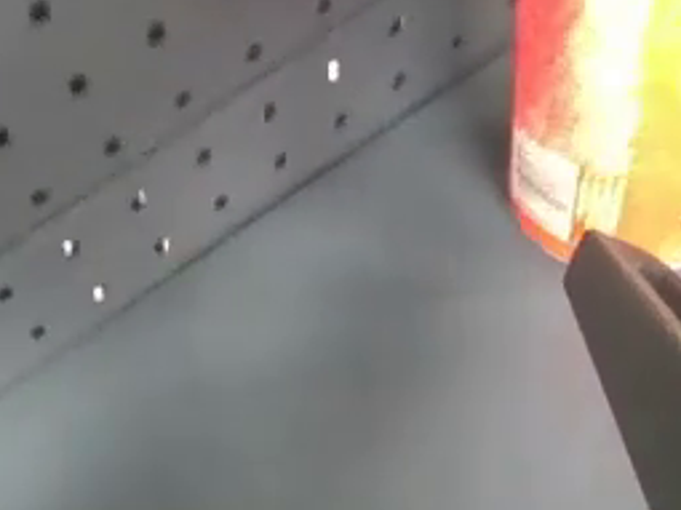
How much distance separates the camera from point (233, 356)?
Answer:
277 millimetres
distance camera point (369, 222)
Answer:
302 millimetres
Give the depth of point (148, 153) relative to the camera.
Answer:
257 millimetres
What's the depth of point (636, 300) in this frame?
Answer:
116 millimetres
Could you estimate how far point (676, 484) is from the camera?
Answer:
107 millimetres
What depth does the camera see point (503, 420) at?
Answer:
259 millimetres
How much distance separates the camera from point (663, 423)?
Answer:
110 millimetres
